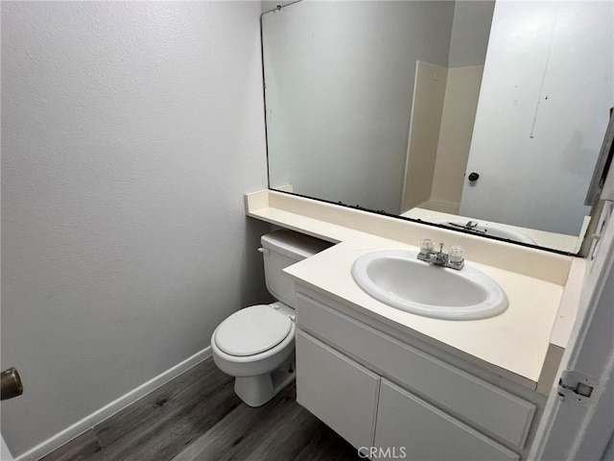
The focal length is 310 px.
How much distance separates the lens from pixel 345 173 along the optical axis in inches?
71.5

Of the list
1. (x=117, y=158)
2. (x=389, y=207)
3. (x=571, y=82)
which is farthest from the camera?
(x=389, y=207)

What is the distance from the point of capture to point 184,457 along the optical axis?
129 centimetres

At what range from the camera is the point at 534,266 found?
1078 millimetres

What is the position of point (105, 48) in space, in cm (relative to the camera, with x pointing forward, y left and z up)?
(112, 73, 66)

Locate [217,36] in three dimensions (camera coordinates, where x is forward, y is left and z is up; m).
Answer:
(1.41, 0.41, 0.89)

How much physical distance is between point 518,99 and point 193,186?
142 cm

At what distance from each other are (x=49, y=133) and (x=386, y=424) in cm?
151

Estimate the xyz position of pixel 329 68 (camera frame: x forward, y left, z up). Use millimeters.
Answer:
(1736, -127, 913)

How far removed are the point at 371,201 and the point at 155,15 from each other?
1223 millimetres

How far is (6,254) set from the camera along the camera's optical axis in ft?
3.46

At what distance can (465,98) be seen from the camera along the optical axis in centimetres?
129

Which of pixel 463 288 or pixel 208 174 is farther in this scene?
pixel 208 174

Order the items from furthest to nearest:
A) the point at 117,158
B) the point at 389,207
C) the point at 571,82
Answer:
the point at 389,207 > the point at 117,158 > the point at 571,82

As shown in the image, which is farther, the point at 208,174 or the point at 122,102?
the point at 208,174

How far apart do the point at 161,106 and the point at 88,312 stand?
0.93 meters

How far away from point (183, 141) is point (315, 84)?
818mm

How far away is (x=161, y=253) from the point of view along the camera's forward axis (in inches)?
57.8

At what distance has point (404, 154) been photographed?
5.35ft

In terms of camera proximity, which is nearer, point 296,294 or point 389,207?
point 296,294

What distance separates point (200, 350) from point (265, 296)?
1.64 feet

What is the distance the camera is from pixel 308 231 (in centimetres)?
150

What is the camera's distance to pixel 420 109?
1.54 meters
